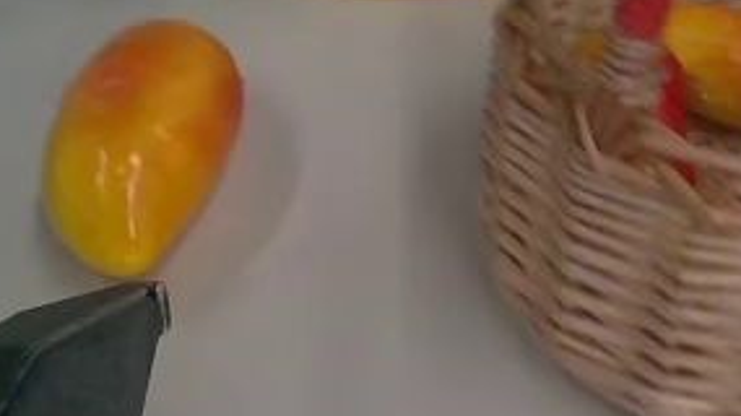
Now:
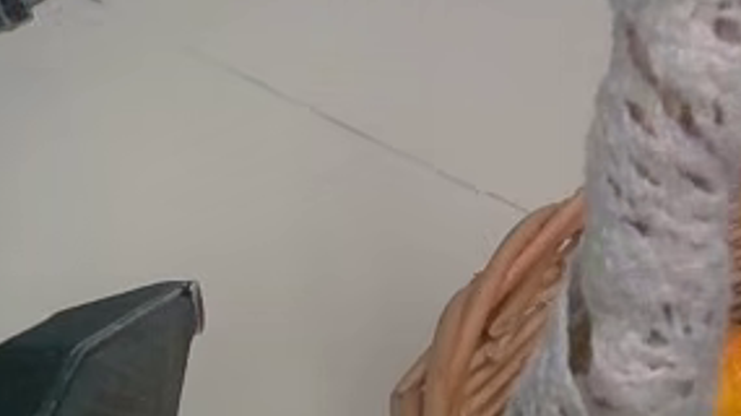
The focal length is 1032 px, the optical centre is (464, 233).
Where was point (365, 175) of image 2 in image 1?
out of view
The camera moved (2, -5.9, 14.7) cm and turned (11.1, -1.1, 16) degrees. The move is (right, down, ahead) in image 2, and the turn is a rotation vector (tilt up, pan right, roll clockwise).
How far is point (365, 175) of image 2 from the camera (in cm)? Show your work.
Same point in image 1: out of view, so can't triangulate
Estimated depth ≈ 41.4 cm
